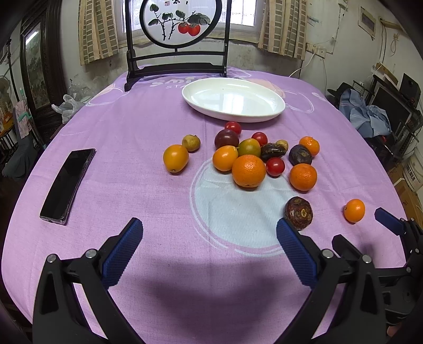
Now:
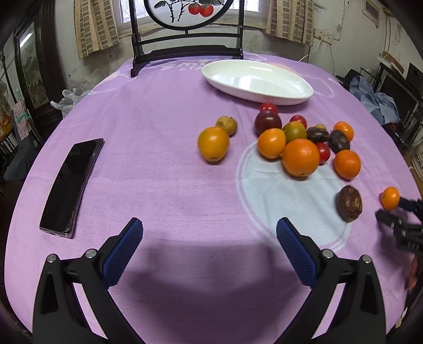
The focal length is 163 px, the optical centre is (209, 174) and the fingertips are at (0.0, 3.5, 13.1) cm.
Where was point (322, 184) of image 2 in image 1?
[272, 195]
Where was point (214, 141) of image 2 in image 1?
[174, 156]
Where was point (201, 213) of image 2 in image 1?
[159, 212]
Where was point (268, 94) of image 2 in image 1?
[235, 113]
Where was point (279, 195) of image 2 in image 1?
[225, 202]
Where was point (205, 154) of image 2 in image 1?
[167, 166]
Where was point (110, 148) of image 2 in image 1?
[100, 157]
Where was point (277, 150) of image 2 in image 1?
[228, 164]
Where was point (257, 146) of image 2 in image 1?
[212, 161]
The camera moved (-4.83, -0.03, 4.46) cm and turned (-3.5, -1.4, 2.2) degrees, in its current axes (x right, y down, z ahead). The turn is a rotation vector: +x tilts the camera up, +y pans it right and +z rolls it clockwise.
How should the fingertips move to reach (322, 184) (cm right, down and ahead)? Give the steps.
In image 1: (272, 195)
Lens distortion: too large to triangulate
Depth ≈ 16.7 cm
Right of the camera ≈ 14.1 cm
Down from the camera ≈ 1.3 cm
Offset = (right, down, depth) − fingertips = (14.1, 1.3, 16.7) − (0.0, 3.5, 13.1) = (14.1, -2.2, 3.6) cm
Between the fingers? no
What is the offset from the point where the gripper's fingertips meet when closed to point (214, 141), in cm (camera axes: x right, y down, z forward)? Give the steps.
In image 1: (174, 156)
Lens distortion: small
Corrected for the turn = (174, 156) rotated by (3.5, 1.4, -2.2) degrees = (177, 147)
Disparity in x = 177 − 214 = -37 px
Pixels from centre = 177 − 209 = -32 px
Depth = (focal length × move right − pixels from centre × move ahead) ÷ disparity = (163 × (-4.83) − (-32) × 4.46) ÷ (-37) = (-787.29 − (-142.72)) ÷ (-37) = -644.57 ÷ (-37) = 17.4 cm
Right of the camera = (x − centre x) × depth ÷ focal length = (214 − 209) × 17.4 ÷ 163 = 0.5 cm
Down from the camera = (y − centre y) × depth ÷ focal length = (141 − 174) × 17.4 ÷ 163 = -3.5 cm
Offset = (right, down, depth) − fingertips = (0.5, -3.5, 17.4) − (0.0, 3.5, 13.1) = (0.5, -7.0, 4.3) cm
Between the fingers? no
